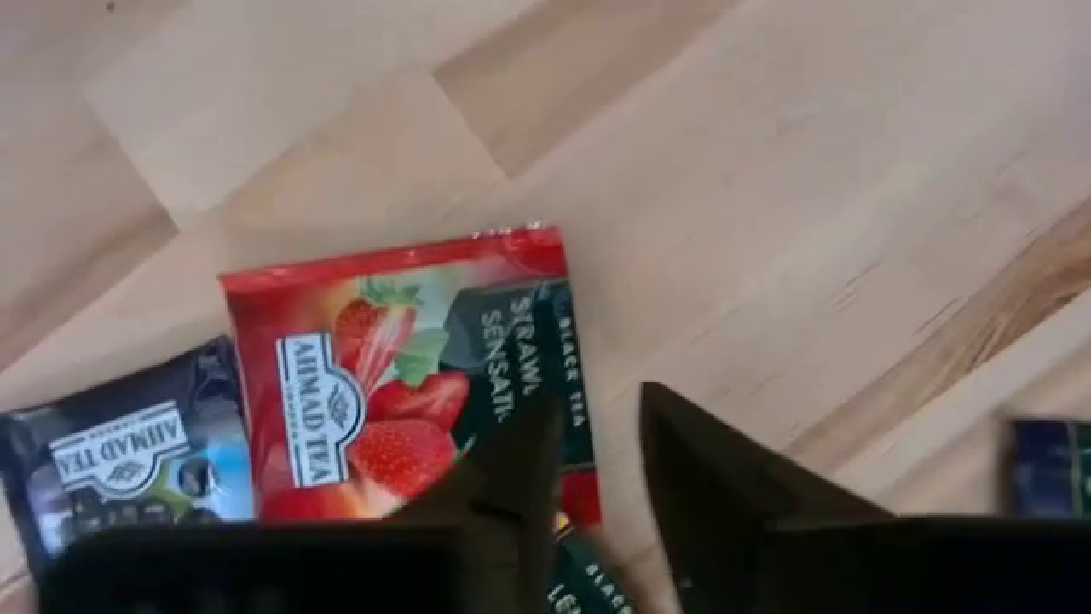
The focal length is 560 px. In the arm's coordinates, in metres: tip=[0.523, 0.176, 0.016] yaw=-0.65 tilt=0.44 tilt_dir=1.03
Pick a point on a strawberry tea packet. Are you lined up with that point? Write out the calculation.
Strawberry tea packet: at (409, 401)
Spot straight below the gripper: (603, 397)
Error right in the image ≈ -0.043 m
Error up in the image ≈ -0.001 m
Image right, in the arm's axes = (cos(yaw), sin(yaw)) = (cos(-0.65), sin(-0.65)) = (0.796, -0.605)
Image up, in the arm's axes = (-sin(yaw), cos(yaw)) = (0.605, 0.796)
Move = error right * image right + error up * image up = -0.043 * (0.796, -0.605) + (-0.001) * (0.605, 0.796) = (-0.035, 0.025) m
Goal = tip + move = (0.523, 0.176) + (-0.035, 0.025) = (0.488, 0.201) m
Distance to move = sqrt((-0.035)^2 + 0.025^2) = 0.043 m
Lined up (within 0.02 m)? 0.043 >= 0.02, so no
